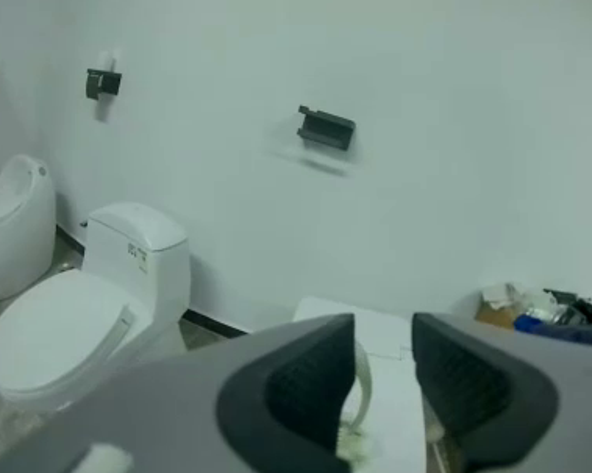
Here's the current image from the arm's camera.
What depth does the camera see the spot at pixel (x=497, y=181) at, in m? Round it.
0.60 metres
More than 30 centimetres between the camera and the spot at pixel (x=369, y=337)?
yes
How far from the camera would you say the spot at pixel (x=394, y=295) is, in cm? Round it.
88 centimetres
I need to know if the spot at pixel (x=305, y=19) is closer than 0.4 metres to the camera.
no
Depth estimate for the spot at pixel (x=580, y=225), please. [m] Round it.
0.52 metres
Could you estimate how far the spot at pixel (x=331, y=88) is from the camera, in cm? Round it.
68 centimetres
